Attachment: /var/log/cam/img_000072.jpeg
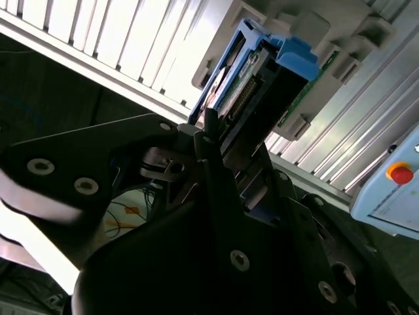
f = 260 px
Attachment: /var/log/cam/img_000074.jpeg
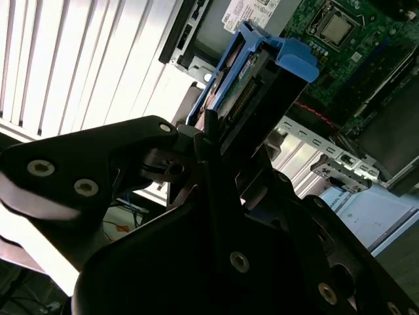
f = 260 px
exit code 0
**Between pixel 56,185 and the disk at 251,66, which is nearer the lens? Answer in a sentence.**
Checking the disk at 251,66 against pixel 56,185, the one with less depth is pixel 56,185.

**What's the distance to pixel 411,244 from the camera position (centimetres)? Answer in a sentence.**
The camera sees pixel 411,244 at a depth of 182.6 cm.

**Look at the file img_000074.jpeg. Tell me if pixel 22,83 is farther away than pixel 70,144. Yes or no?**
yes

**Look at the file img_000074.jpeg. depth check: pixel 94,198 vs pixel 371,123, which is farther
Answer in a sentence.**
Out of pixel 94,198 and pixel 371,123, the one further from the camera is pixel 371,123.

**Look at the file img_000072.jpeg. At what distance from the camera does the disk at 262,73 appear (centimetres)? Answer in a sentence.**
The disk at 262,73 is at a depth of 12.2 cm.

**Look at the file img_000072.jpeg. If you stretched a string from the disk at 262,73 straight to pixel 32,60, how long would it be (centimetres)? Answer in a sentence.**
The distance separating the disk at 262,73 and pixel 32,60 is roughly 147.7 cm.

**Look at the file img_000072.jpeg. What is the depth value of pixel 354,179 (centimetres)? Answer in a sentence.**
Pixel 354,179 sits 49.9 cm from the camera.

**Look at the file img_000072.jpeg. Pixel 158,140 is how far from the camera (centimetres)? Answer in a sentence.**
The z-distance from the camera to pixel 158,140 is 10.6 cm.

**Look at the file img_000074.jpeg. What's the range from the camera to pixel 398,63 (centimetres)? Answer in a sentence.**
The z-distance from the camera to pixel 398,63 is 34.0 cm.

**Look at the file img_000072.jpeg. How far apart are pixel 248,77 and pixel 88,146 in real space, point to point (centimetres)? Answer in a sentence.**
The 3D distance between pixel 248,77 and pixel 88,146 comes to 8.5 cm.

